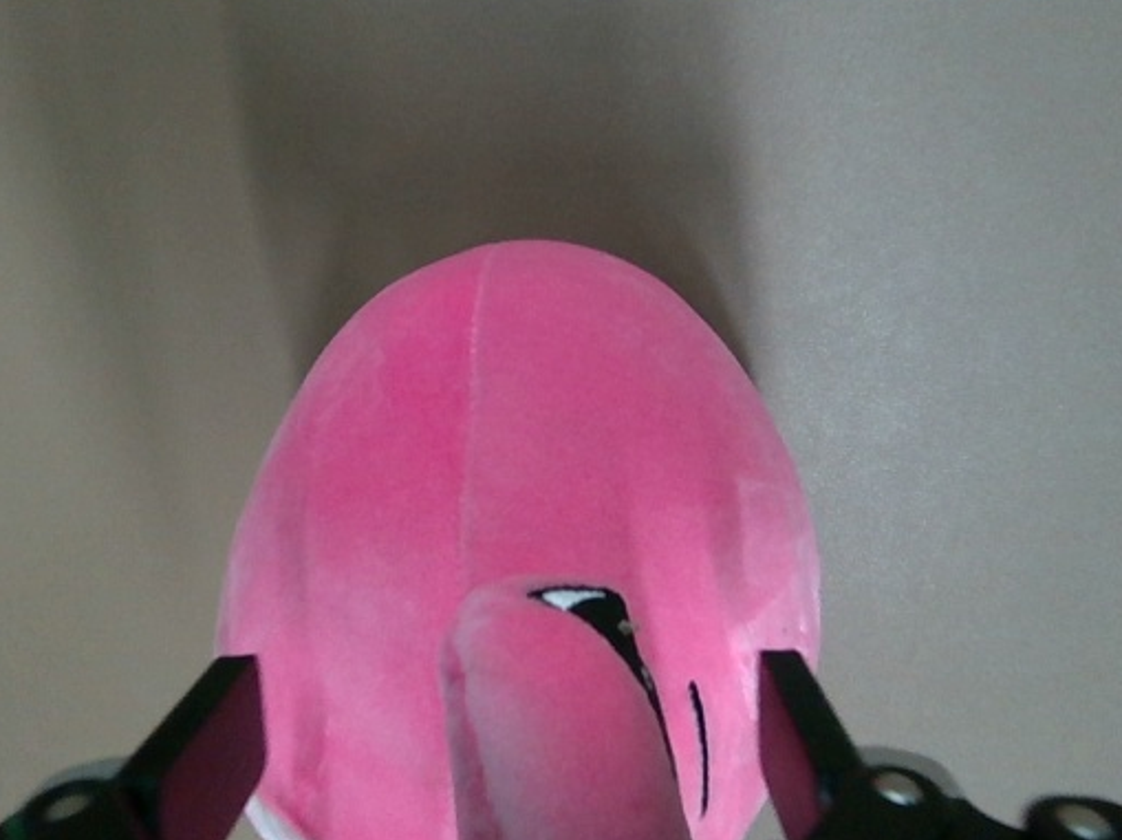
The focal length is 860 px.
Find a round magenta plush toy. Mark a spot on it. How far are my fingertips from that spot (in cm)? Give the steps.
Where the fingertips would meet: at (512, 670), depth ≈ 16.4 cm
Round magenta plush toy: at (525, 547), depth ≈ 15.6 cm
Ahead = object depth − fingertip depth = 15.6 − 16.4 = -0.8 cm
Right of the fingertips ≈ 0.3 cm
Down from the fingertips ≈ -2.5 cm
Distance = √(ahead² + right² + down²) = √((-0.8)² + 0.3² + (-2.5)²) = 2.6 cm
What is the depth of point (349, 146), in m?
0.277
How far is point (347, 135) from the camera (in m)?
0.277
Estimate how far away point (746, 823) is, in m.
0.195
